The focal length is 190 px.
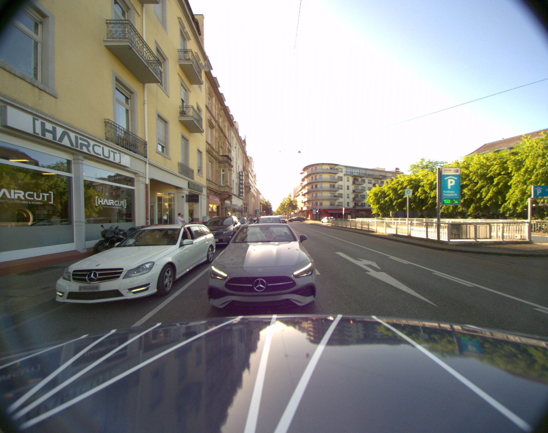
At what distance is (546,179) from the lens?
1310cm

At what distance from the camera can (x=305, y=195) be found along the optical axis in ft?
235

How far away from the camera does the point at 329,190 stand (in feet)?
201

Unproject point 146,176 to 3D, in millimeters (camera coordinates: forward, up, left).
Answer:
(10023, 2193, 6703)

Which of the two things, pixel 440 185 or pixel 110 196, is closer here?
pixel 440 185

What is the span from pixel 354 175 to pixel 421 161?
2316 cm

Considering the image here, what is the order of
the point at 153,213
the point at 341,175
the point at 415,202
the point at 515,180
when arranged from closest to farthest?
the point at 153,213 < the point at 515,180 < the point at 415,202 < the point at 341,175

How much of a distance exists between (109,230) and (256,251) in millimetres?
6905

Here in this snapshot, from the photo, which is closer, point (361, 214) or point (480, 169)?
point (480, 169)

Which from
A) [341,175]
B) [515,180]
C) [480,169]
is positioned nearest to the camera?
[515,180]

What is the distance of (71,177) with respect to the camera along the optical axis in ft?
21.5

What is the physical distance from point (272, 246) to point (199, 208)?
1481 centimetres

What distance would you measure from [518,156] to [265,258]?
79.6 ft

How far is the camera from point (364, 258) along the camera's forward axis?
7605mm

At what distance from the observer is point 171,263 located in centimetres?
422

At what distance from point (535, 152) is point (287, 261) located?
22.0 meters

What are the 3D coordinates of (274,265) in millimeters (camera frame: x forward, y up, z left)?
(3151, -770, 12)

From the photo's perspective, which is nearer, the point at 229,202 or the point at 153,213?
the point at 153,213

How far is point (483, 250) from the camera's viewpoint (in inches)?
336

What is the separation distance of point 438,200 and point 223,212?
860 inches

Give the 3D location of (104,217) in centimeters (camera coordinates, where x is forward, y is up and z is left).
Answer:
(1114, 6, 985)

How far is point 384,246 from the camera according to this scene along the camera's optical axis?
1041cm

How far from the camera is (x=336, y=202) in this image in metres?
62.6
